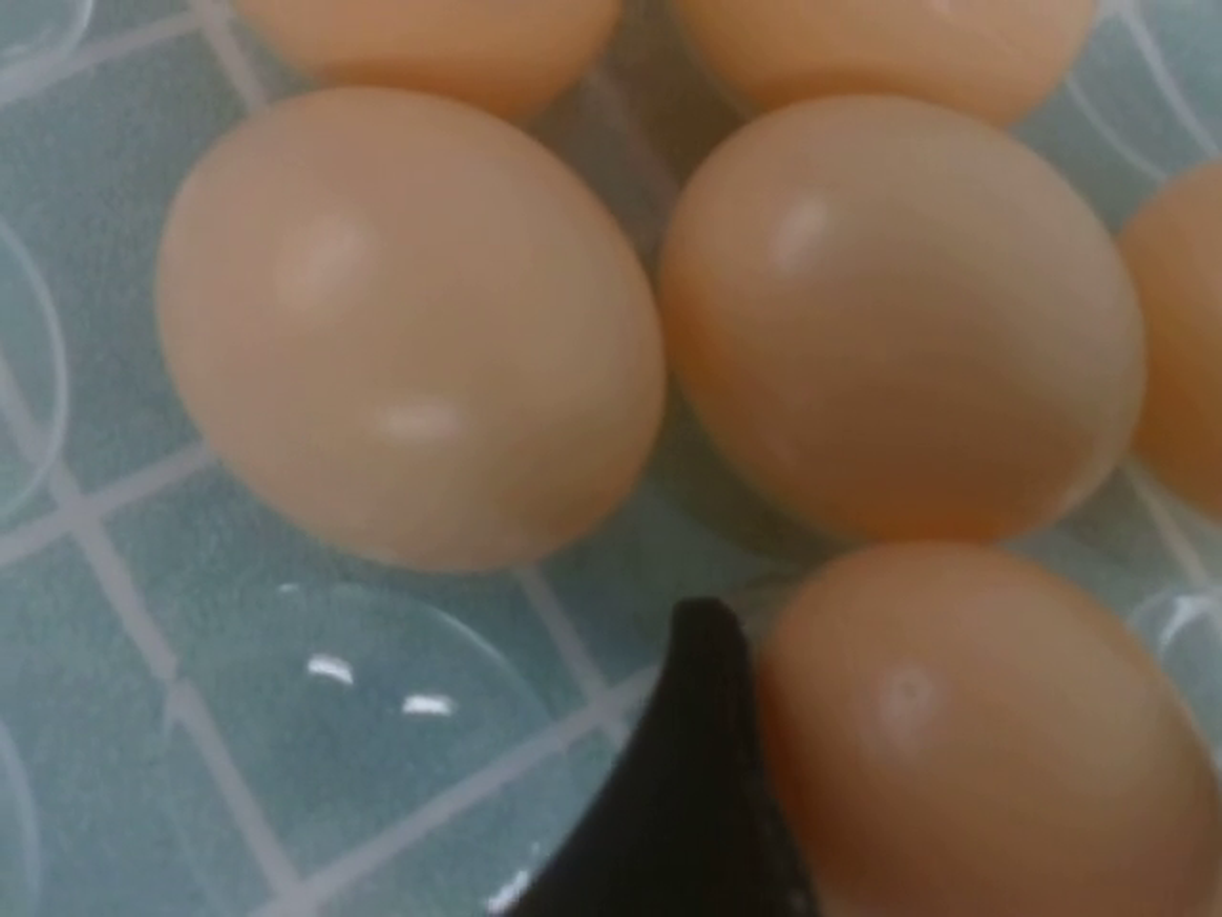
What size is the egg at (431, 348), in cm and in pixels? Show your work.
True span: about 5.2 cm
Opposite edges: (214, 147), (607, 512)
Apparent span = sqrt((607 - 214)^2 + (512 - 147)^2) = 536 px
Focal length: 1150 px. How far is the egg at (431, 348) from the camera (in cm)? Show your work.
Distance = focal length * true span / apparent span = 1150 * 5.2 / 536 = 11.2 cm
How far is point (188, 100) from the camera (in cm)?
14.0
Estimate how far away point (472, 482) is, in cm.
10.5
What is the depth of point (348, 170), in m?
0.104
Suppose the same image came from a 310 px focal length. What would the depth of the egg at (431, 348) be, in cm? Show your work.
Distance = focal length * true span / apparent span = 310 * 5.2 / 536 = 3.0 cm
